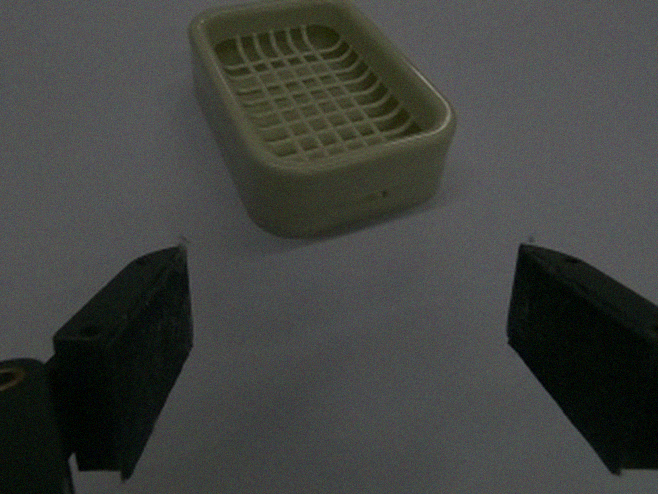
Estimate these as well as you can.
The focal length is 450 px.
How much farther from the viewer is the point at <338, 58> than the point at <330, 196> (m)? 0.058m
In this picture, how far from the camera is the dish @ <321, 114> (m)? 0.193m
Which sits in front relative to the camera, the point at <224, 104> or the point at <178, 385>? The point at <178, 385>
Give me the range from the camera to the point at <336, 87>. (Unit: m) 0.207m
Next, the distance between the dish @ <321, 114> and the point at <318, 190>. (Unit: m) 0.052m
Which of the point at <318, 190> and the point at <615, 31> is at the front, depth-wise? The point at <318, 190>
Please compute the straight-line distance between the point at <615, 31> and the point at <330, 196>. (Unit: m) 0.255m
